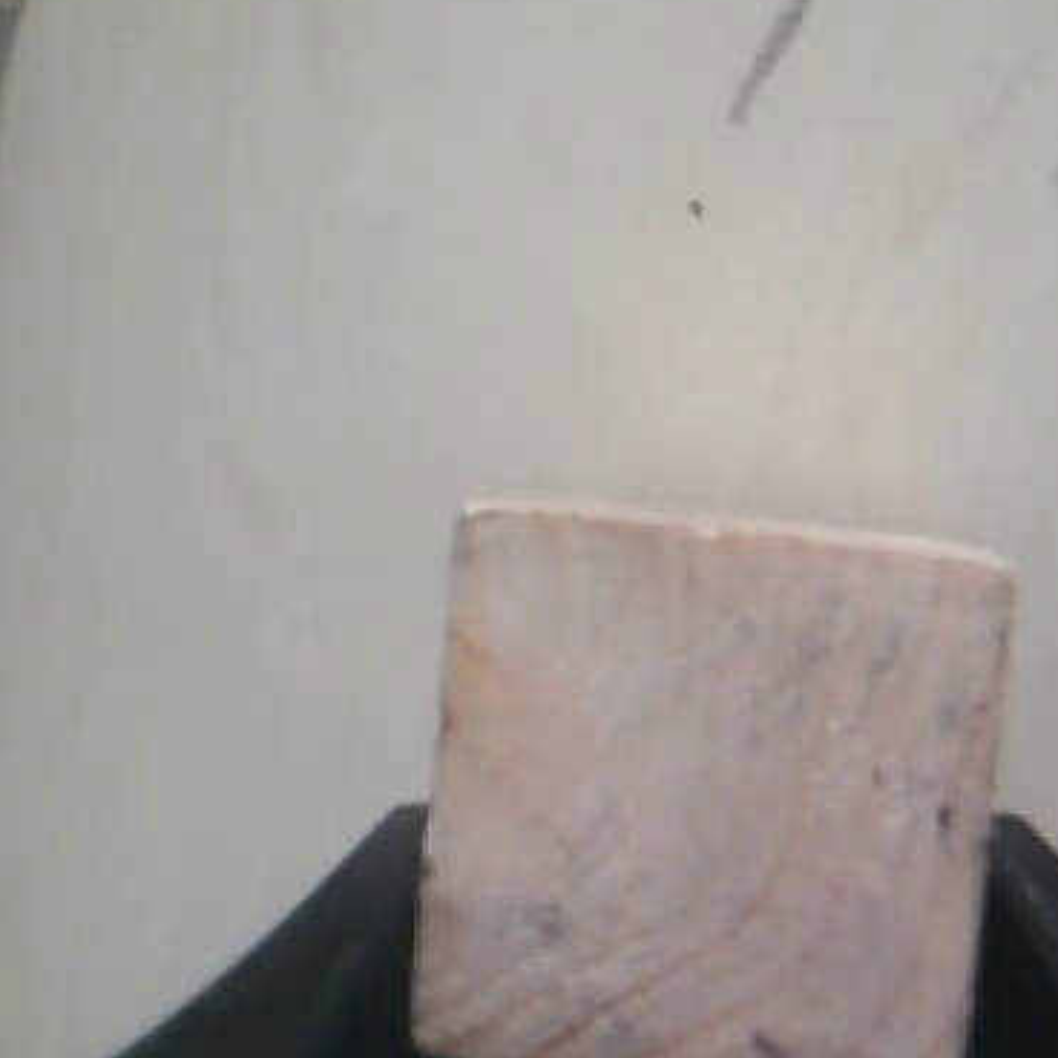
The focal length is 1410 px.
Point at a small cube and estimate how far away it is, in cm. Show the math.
Pixel: (720, 746)
Opposite edges: (436, 782), (985, 839)
Span in the image = √((985 - 436)² + (839 - 782)²) = 552 px
Real span ≈ 3.6 cm
Depth = focal length · real span / span in the image = 1410 · 3.6 / 552 = 9.2 cm
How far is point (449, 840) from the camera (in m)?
0.094
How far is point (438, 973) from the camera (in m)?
0.093
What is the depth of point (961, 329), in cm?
14.4
